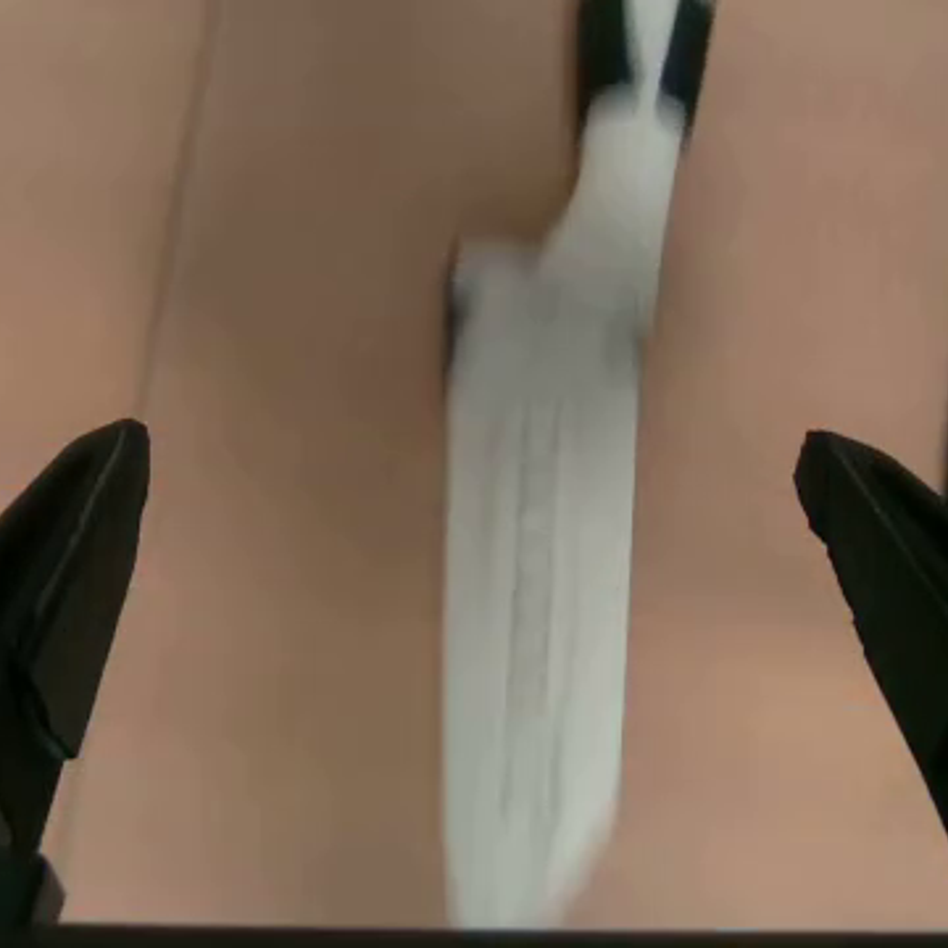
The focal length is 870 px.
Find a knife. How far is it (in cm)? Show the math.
Pixel: (551, 633)
Endpoints: (449, 450), (632, 470)
Span in pixels = √((632 - 449)² + (470 - 450)²) = 184 px
True span ≈ 4.5 cm
Depth = focal length × true span / span in pixels = 870 × 4.5 / 184 = 21.3 cm
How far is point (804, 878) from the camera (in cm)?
20.8
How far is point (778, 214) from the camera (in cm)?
23.0
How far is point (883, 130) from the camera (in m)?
0.235
